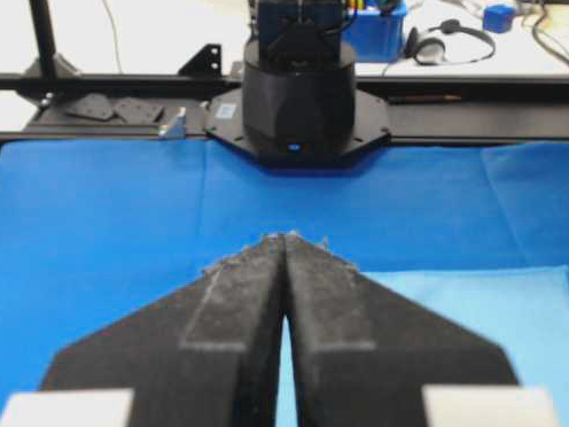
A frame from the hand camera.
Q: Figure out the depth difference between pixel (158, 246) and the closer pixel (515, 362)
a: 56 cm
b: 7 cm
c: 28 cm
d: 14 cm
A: a: 56 cm
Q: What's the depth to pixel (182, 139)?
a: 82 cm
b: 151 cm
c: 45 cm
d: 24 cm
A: a: 82 cm
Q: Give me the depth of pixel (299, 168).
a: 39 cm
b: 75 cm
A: b: 75 cm
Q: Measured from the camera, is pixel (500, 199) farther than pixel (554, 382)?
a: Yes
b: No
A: a: Yes
